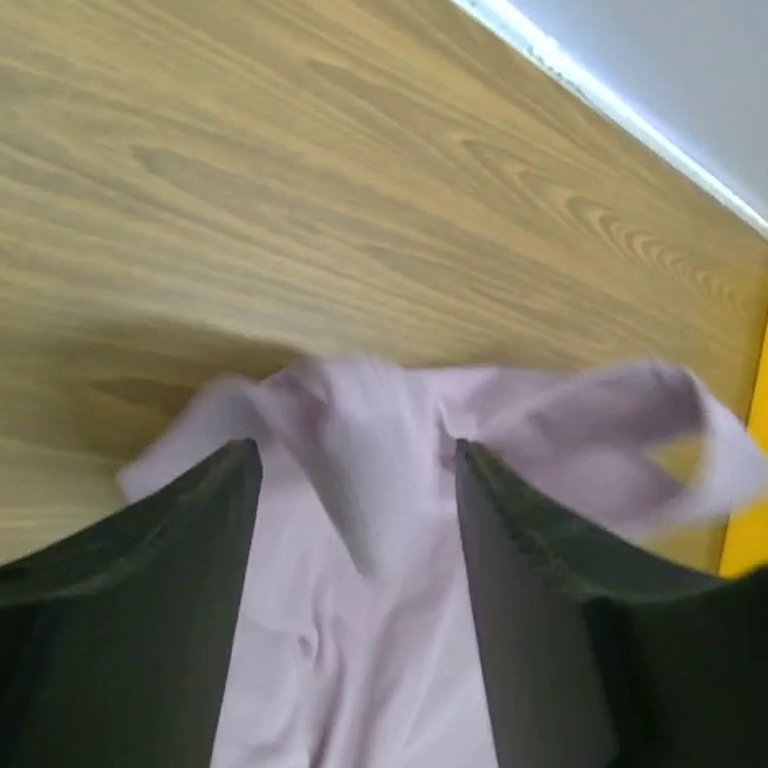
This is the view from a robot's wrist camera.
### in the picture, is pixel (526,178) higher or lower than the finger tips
Higher.

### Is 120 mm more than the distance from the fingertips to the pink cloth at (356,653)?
No.

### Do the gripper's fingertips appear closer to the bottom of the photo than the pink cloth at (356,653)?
No.

